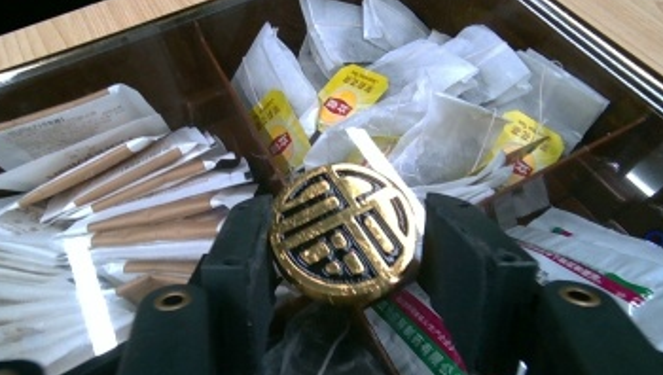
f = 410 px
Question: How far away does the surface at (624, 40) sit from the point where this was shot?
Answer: 247 millimeters.

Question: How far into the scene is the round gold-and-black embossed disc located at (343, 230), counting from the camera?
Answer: 88 millimeters.

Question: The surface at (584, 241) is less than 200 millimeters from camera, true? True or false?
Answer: True.

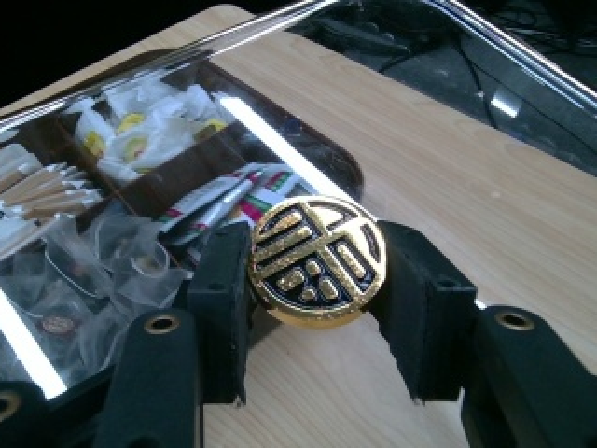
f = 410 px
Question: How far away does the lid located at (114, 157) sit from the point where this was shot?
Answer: 291 millimeters.

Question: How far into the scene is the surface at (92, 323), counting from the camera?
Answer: 214 millimeters.

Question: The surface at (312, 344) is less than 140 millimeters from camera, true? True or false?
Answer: False.

